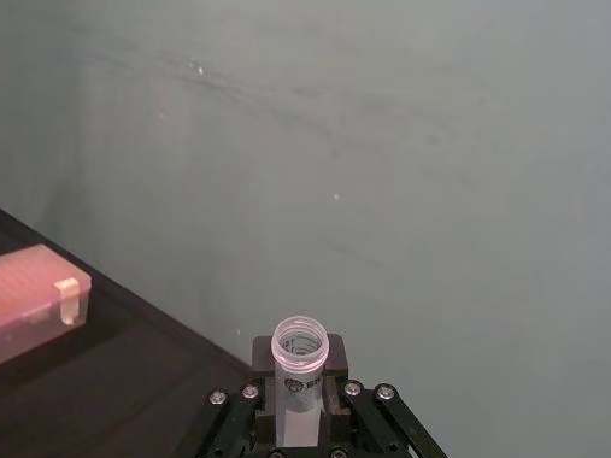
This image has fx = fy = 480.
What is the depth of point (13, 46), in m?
1.09
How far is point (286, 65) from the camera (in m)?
0.76
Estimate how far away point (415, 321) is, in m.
0.74
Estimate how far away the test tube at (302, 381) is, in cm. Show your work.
True size: about 1.4 cm
Edge pixels: (275, 381), (322, 381)
Apparent size = 322 - 275 = 47 px
Depth = focal length * true size / apparent size = 480 * 1.4 / 47 = 14.3 cm
